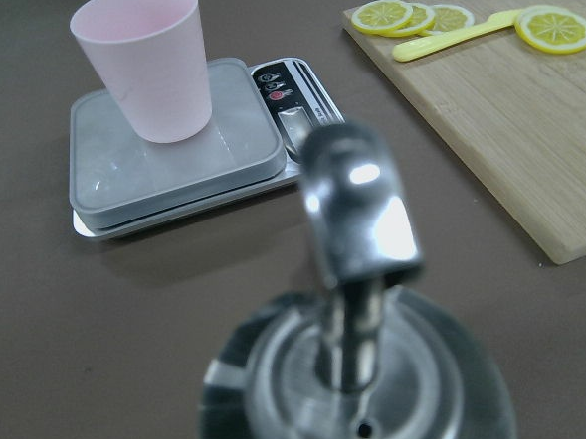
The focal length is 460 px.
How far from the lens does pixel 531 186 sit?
0.29 metres

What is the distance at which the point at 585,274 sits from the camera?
264 millimetres

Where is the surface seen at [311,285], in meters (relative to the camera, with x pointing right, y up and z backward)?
(0.012, -0.041, -0.281)

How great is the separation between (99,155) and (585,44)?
39.0 centimetres

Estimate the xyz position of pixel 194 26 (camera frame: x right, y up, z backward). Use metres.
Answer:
(-0.058, 0.114, -0.273)

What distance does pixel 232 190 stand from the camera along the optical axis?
314 mm

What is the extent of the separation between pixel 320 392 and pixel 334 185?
8.1 centimetres

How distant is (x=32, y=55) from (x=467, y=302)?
0.52 meters

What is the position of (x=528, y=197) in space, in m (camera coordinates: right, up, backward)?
(0.148, 0.014, -0.286)

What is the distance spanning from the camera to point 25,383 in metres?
0.26

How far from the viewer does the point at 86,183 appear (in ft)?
1.02

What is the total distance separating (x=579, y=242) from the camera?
0.26m

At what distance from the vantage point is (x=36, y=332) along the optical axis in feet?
0.93

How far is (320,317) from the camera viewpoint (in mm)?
172

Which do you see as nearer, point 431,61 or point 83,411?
point 83,411

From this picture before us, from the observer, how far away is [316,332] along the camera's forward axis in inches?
6.88

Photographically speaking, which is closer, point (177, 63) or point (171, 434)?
point (171, 434)

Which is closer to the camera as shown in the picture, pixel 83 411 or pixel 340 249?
pixel 340 249

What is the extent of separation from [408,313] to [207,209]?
0.17m

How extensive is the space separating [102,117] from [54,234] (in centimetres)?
9.6

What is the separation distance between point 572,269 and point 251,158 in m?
0.21

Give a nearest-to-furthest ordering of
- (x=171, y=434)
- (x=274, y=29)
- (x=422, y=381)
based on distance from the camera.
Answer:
(x=422, y=381)
(x=171, y=434)
(x=274, y=29)

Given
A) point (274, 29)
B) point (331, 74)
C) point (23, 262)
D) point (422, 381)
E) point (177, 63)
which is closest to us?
point (422, 381)
